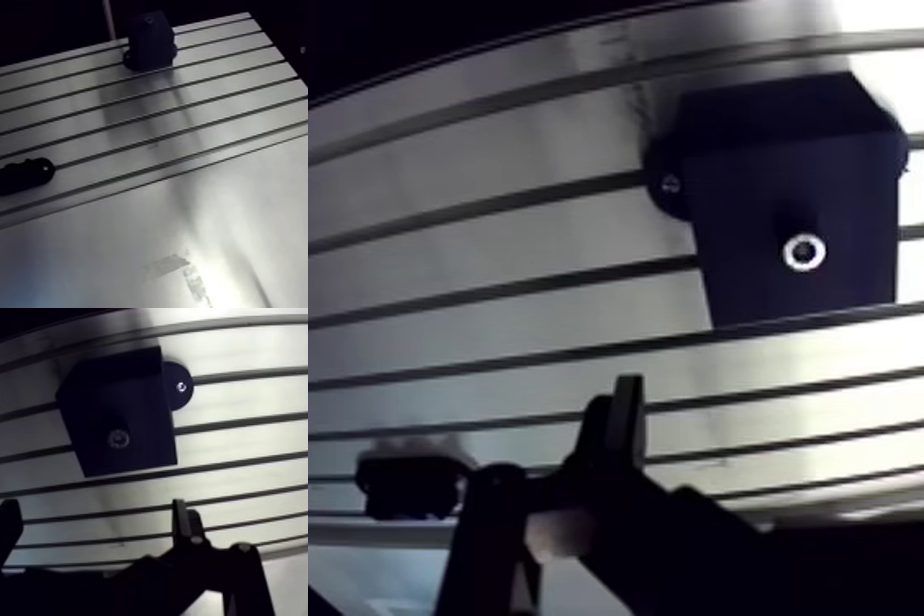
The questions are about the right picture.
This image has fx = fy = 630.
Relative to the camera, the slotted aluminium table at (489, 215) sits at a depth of 0.303 meters.
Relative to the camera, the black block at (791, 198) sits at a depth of 0.207 meters.
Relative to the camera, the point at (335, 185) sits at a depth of 0.297 meters.
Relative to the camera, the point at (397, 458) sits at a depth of 0.435 meters.
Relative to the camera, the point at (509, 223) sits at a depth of 0.304 meters.
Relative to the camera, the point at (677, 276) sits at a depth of 0.315 meters.
